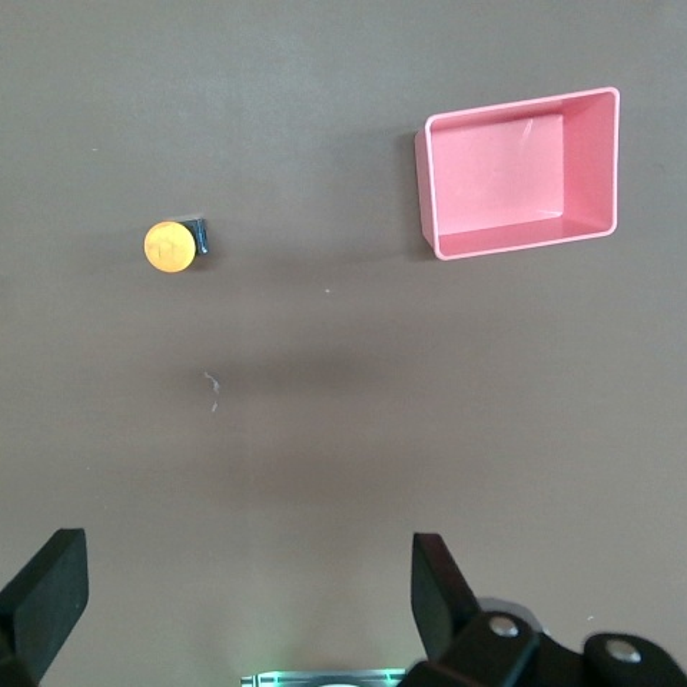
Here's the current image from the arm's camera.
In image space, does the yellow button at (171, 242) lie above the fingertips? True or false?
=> true
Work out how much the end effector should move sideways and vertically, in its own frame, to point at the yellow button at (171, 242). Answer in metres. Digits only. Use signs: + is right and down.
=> (-0.079, -0.108)
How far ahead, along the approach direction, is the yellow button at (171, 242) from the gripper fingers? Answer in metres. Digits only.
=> 0.275
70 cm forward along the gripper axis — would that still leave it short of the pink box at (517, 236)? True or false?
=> false
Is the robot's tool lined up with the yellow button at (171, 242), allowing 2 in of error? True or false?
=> false
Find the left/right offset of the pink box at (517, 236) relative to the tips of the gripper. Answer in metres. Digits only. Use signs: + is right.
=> 0.206
